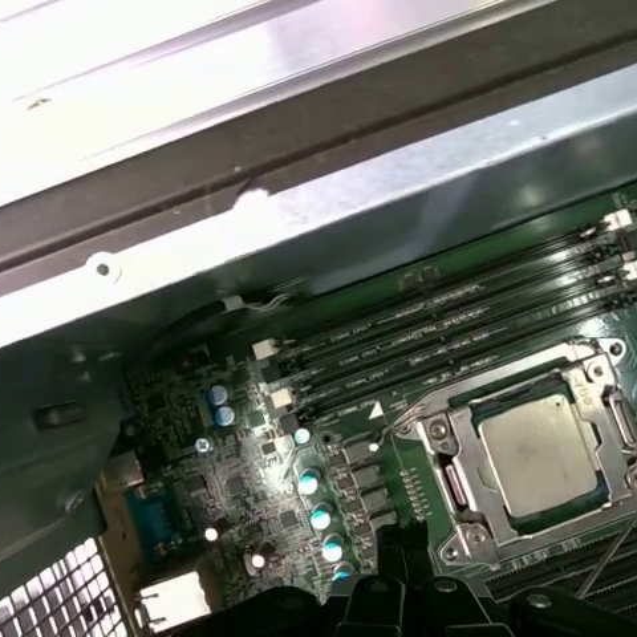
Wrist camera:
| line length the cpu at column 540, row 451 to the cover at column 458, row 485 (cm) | 3.6 |
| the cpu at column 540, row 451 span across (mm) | 43 |
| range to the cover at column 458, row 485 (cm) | 21.5 |
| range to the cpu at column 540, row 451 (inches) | 8.3 |
